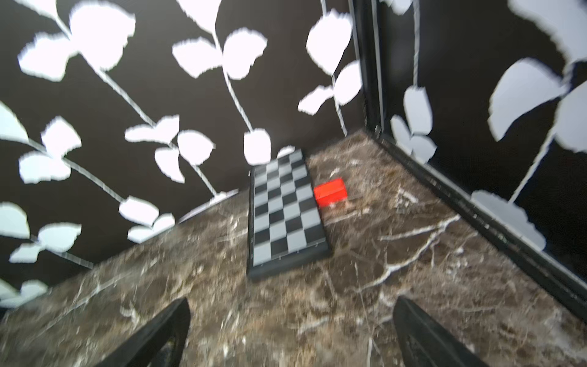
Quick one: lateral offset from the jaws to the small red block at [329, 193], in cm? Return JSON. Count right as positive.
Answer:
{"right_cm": 7.1}
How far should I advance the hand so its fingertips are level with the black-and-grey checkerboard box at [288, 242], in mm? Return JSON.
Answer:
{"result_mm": 213}
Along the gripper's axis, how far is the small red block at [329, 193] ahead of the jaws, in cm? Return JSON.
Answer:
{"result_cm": 28.4}
